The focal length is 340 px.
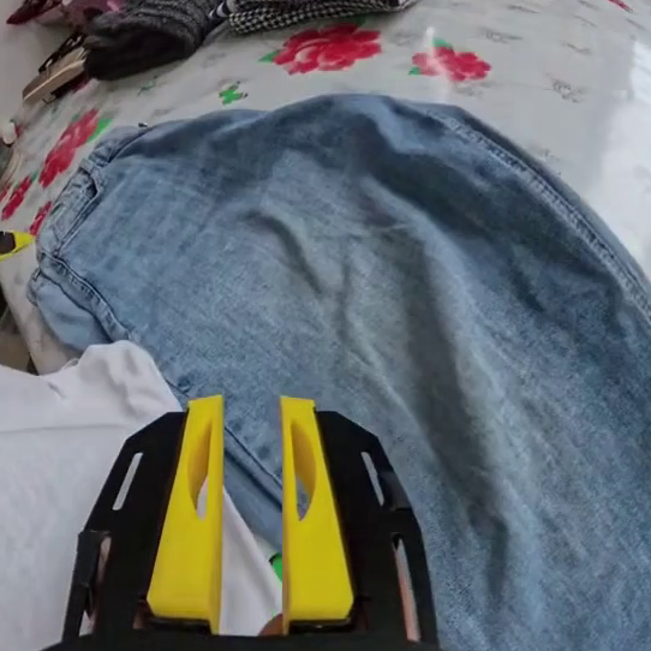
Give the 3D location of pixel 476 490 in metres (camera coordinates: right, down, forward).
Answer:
(0.096, 0.091, 0.182)

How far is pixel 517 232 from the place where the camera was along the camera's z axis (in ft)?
0.743

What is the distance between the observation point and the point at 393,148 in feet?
0.838

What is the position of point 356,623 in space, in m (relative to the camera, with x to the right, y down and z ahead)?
(0.010, 0.056, 0.050)

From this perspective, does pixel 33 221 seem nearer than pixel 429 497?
No

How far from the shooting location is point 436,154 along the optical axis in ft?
0.810

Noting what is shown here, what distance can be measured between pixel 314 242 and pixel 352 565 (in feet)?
0.771

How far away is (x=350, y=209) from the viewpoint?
268mm

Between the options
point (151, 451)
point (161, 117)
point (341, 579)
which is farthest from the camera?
point (161, 117)

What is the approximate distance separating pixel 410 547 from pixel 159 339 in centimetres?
26.8

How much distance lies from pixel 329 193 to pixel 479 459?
0.222 metres

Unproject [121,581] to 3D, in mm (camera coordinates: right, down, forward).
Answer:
(-38, 50, 44)

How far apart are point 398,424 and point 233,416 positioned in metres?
0.118

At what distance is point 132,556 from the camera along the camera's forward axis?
0.050m

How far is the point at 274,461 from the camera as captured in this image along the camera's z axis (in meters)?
0.217

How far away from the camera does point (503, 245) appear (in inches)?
9.03

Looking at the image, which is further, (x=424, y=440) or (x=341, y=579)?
(x=424, y=440)

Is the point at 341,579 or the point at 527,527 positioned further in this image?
the point at 527,527

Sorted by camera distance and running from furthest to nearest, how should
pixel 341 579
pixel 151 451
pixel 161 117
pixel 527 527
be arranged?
pixel 161 117, pixel 527 527, pixel 151 451, pixel 341 579

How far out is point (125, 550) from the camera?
0.168 feet

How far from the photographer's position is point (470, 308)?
22.2 cm

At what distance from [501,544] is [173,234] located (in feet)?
1.208

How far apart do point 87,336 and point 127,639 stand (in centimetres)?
36.7
